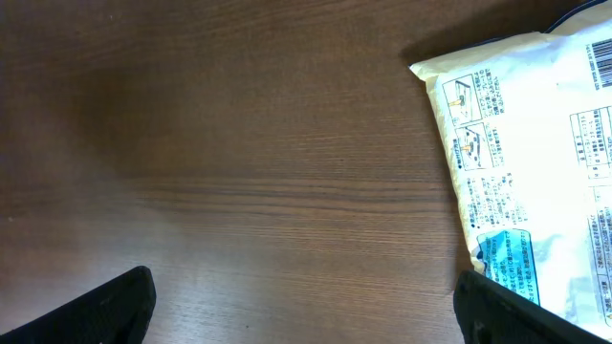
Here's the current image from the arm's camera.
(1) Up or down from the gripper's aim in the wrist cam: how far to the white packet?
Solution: 37 mm up
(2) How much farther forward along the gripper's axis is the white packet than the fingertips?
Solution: 133 mm
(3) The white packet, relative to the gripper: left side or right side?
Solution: right
